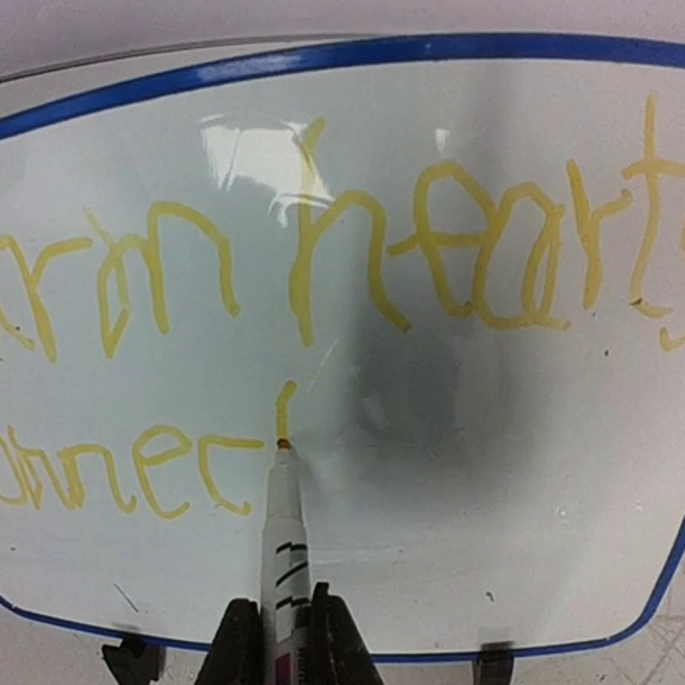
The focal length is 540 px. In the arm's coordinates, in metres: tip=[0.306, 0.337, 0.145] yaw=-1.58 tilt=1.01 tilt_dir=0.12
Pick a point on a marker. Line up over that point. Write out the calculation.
Marker: pixel (285, 595)
Where the gripper would land: (348, 625)
Gap right in the picture ≈ 0.000 m
Gap up in the picture ≈ 0.004 m
Picture right, in the arm's axes = (cos(yaw), sin(yaw)) = (cos(-1.58), sin(-1.58)) = (-0.009, -1.000)
Picture up, in the arm's axes = (-sin(yaw), cos(yaw)) = (1.000, -0.009)
Move = gap right × picture right + gap up × picture up = 0.000 × (-0.009, -1.000) + 0.004 × (1.000, -0.009) = (0.004, 0.000) m
New position = tip + move = (0.306, 0.337) + (0.004, 0.000) = (0.310, 0.337) m
Length of the move = √(0.004² + 0.000²) = 0.004 m
Lined up already (within 0.02 m)? 0.004 < 0.02, so yes
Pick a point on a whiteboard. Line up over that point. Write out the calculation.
Whiteboard: pixel (466, 263)
Where the gripper would land: (348, 625)
Gap right in the picture ≈ 0.042 m
Gap up in the picture ≈ 0.072 m
Picture right, in the arm's axes = (cos(yaw), sin(yaw)) = (cos(-1.58), sin(-1.58)) = (-0.009, -1.000)
Picture up, in the arm's axes = (-sin(yaw), cos(yaw)) = (1.000, -0.009)
Move = gap right × picture right + gap up × picture up = 0.042 × (-0.009, -1.000) + 0.072 × (1.000, -0.009) = (0.072, -0.043) m
New position = tip + move = (0.306, 0.337) + (0.072, -0.043) = (0.378, 0.294) m
Length of the move = √(0.072² + (-0.043)²) = 0.084 m
Lined up already (within 0.02 m)? 0.084 ≥ 0.02, so no
